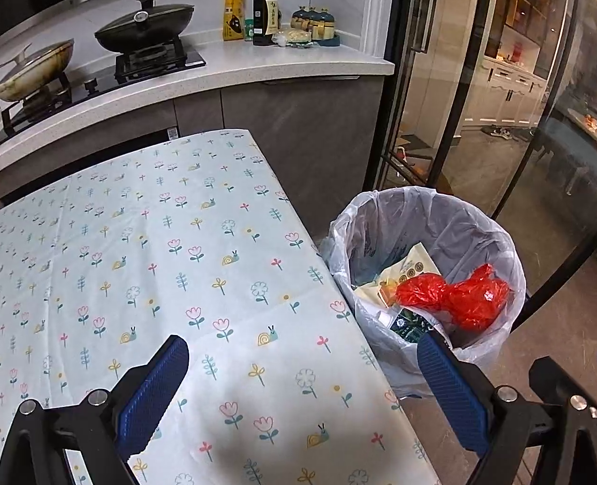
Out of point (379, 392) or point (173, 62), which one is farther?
point (173, 62)

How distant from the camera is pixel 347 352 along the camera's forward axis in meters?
0.239

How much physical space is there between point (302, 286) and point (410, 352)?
12.2 centimetres

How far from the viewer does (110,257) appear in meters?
0.301

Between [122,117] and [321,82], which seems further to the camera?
[321,82]

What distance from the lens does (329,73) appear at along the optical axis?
70.1cm

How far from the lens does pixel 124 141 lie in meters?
0.609

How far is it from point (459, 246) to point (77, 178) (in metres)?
0.671

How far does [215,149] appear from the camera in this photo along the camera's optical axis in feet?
1.496

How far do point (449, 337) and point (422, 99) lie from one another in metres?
0.846

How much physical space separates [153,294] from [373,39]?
36.76 inches

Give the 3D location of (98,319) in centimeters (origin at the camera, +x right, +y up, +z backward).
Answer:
(-21.0, -7.9, -24.6)

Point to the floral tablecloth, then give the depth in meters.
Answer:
[134, 251], 0.308 meters

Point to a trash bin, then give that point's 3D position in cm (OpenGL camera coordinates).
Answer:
[484,223], at (25.9, 2.9, -34.6)

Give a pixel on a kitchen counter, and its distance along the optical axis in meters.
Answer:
(252, 62), 0.656 meters

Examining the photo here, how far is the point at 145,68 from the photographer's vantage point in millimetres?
654

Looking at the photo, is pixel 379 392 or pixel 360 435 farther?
pixel 379 392

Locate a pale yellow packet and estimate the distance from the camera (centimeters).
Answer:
[399,272], 45.6 centimeters

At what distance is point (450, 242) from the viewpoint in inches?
16.15

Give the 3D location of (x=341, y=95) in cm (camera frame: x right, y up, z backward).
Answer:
(12.8, 43.9, -78.4)

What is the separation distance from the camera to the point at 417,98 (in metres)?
0.880

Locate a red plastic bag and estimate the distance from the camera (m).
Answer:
[456, 296], 0.308 m
